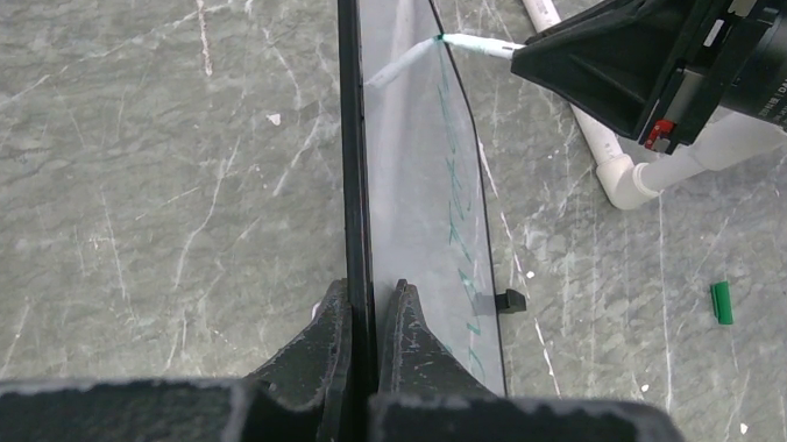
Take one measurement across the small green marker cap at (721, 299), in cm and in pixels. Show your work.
Actual size ~ 4.0 cm
Opposite edges: (719, 283), (725, 325)
Size in the image = sqrt((725 - 719)**2 + (325 - 283)**2) = 42 px
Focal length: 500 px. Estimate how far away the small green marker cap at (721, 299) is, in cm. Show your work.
Depth = focal length * actual size / size in the image = 500 * 4.0 / 42 = 47.6 cm
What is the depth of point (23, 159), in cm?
36.8
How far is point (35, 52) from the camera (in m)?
0.392
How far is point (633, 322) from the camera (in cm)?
45.8
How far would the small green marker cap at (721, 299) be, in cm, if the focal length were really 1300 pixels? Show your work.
Depth = focal length * actual size / size in the image = 1300 * 4.0 / 42 = 123.8 cm
